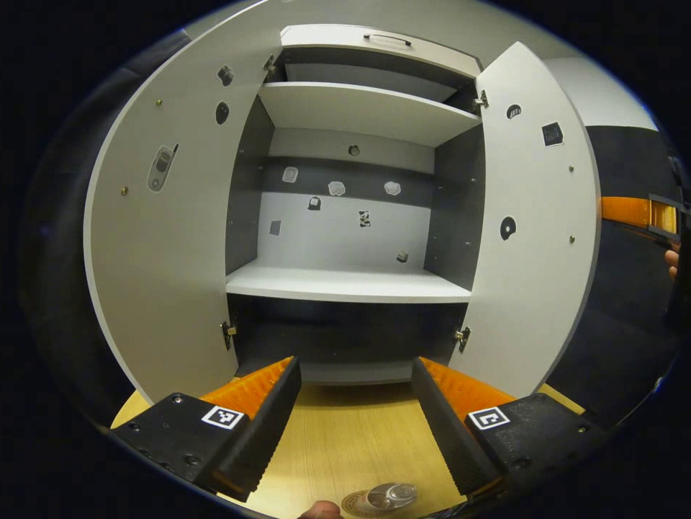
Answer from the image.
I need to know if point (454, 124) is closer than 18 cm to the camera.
no
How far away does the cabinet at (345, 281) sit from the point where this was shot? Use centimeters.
42.6 cm
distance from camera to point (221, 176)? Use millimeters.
276 mm
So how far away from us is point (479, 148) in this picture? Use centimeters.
37.4 cm
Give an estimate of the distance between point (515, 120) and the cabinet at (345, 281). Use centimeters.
47.3 cm
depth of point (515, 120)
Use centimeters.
24.4 cm
